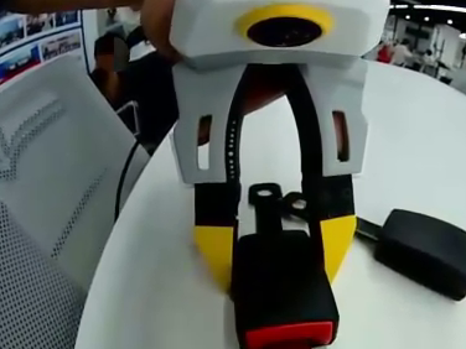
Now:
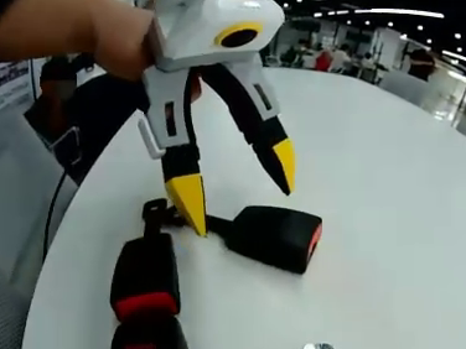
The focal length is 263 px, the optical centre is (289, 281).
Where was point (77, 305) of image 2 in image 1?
[160, 314]
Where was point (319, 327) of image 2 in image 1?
out of view
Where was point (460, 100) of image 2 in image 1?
out of view
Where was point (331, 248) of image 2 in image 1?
out of view
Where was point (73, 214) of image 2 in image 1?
[146, 189]
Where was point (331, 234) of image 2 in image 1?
out of view
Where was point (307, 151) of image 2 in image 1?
[419, 149]
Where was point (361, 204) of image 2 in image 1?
out of view
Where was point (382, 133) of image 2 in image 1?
out of view
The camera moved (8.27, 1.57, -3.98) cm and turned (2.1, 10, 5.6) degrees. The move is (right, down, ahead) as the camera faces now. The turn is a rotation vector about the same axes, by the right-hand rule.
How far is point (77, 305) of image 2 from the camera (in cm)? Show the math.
In image 1: (160, 314)
Lens distortion: too large to triangulate
Depth by eye ≈ 17.9 cm
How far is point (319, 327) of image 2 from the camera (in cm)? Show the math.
In image 1: out of view, so can't triangulate
Depth by eye ≈ 20.2 cm
